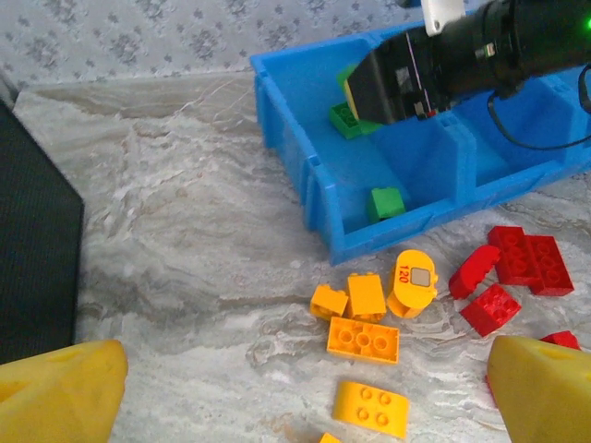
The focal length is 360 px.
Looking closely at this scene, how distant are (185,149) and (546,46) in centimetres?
39.9

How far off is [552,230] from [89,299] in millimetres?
525

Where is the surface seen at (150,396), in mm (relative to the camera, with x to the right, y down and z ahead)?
(-132, 155, 319)

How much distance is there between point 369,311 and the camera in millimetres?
336

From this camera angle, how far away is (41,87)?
21.56 inches

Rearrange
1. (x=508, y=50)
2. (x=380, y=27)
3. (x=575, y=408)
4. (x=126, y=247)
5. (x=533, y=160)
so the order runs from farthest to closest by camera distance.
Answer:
(x=380, y=27) > (x=533, y=160) > (x=126, y=247) > (x=508, y=50) > (x=575, y=408)

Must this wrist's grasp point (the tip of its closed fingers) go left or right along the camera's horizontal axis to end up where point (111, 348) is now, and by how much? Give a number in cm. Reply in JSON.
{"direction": "left", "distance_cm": 4.8}

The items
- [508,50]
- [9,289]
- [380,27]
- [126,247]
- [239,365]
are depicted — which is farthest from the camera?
[380,27]

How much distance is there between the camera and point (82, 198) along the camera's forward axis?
15.90 inches

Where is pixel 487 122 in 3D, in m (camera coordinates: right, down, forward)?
(0.256, -0.137, 0.492)

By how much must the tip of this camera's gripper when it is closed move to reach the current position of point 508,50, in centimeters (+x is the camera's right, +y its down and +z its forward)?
(13.4, -14.7, 14.0)

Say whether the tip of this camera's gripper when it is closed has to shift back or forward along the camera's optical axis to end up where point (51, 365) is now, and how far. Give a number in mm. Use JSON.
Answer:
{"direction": "back", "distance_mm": 18}

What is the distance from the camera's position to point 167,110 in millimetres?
519

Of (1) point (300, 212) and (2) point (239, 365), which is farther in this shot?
(1) point (300, 212)

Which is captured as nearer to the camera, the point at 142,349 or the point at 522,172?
the point at 142,349

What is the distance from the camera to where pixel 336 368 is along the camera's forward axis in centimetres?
33.7

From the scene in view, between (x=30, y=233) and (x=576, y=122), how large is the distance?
0.538 metres

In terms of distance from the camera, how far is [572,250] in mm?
415

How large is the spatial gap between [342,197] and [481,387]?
242 millimetres

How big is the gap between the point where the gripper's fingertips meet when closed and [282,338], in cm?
27.0

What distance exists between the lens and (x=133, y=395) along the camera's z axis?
0.319m

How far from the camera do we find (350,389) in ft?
1.027

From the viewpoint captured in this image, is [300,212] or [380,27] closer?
[300,212]

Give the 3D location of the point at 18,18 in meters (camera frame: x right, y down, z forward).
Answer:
(-0.378, -0.273, 0.482)

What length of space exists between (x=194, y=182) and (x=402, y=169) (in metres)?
0.257

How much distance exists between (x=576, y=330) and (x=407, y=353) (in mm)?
179

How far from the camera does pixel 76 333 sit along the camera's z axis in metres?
0.345
